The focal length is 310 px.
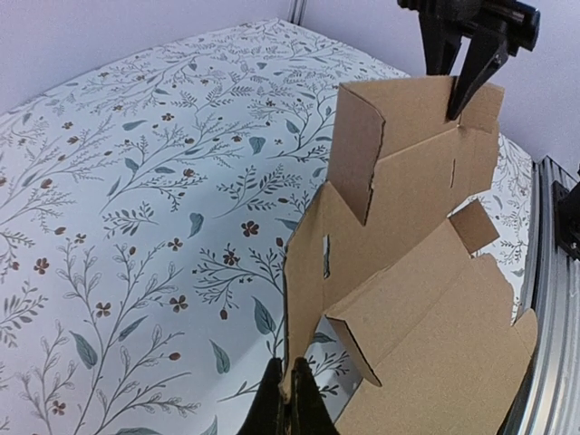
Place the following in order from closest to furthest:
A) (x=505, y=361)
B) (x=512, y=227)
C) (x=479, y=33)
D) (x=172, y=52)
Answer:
(x=479, y=33) → (x=505, y=361) → (x=512, y=227) → (x=172, y=52)

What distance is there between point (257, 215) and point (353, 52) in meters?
0.529

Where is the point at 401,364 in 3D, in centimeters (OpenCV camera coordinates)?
(8.4, 11.2, 19.8)

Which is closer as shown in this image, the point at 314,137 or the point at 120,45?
the point at 314,137

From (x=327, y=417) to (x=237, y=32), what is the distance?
709mm

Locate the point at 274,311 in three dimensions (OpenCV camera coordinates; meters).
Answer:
(-0.010, 0.077, 0.232)

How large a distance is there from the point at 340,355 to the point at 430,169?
15.9 cm

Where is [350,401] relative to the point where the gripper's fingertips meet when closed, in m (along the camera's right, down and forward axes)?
(0.042, 0.074, 0.084)

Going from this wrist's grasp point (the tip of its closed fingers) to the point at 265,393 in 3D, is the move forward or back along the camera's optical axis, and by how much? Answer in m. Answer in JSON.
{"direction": "back", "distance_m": 0.022}

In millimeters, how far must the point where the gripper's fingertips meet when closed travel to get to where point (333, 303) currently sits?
109

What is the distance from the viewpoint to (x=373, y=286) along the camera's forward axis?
218 mm

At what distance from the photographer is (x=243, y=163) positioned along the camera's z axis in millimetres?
329

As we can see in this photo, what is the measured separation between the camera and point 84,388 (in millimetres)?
163

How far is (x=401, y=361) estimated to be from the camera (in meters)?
0.199

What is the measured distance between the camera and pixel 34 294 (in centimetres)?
19.4

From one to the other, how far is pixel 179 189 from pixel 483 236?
30.5 centimetres

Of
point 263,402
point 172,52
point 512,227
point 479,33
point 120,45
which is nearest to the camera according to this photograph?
point 263,402

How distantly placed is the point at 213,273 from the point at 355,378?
140 millimetres

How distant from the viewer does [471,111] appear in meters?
0.228

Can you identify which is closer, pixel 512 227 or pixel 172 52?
pixel 512 227

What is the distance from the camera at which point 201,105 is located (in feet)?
1.275

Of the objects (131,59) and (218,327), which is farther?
(131,59)

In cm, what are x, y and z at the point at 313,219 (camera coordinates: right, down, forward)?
(1.2, 0.3, 13.8)

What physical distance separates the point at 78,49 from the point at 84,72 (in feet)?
0.150

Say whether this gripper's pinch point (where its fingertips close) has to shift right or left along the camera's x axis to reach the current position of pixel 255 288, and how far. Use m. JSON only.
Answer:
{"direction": "left", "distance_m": 0.026}

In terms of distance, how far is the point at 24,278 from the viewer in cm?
19.9

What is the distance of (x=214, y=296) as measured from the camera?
230 mm
